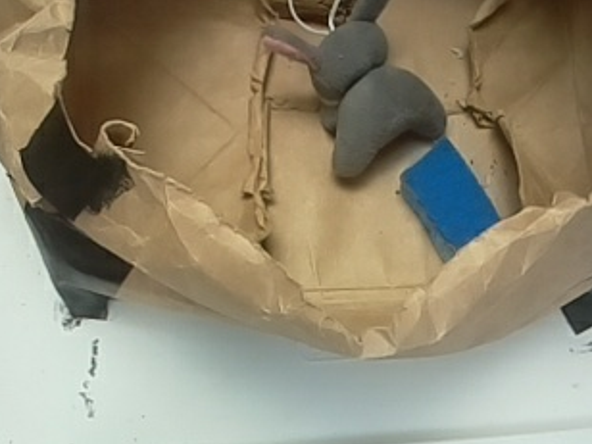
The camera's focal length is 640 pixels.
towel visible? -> No
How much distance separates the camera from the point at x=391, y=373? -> Approximately 0.323 metres.
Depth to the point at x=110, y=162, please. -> 0.204 metres from the camera.
